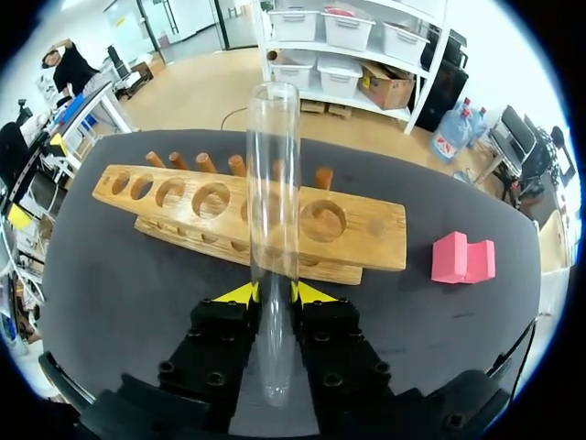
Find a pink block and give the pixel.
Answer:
[462, 258]

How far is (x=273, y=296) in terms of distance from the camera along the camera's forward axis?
3.47 inches

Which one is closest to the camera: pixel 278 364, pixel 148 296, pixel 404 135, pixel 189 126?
pixel 278 364

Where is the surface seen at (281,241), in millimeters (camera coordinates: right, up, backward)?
(0, -12, -85)

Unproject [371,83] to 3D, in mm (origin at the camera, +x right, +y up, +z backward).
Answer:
(649, 931, -1052)

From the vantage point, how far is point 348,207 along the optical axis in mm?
92

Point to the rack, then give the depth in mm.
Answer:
[348,235], 86 mm

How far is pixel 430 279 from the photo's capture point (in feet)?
0.479

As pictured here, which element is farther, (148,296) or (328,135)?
(328,135)

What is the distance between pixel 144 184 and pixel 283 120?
111mm

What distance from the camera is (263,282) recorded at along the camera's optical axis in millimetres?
88

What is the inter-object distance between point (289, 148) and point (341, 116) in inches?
59.30

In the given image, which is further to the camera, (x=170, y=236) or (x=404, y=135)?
(x=404, y=135)

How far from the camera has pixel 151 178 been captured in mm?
113

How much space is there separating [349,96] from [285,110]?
1412 mm

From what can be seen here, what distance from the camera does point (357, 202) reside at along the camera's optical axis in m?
0.093

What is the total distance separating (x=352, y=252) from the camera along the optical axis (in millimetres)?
83

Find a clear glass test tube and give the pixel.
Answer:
[273,229]

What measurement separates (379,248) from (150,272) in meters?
0.210

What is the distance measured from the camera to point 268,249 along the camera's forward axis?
8.5 centimetres
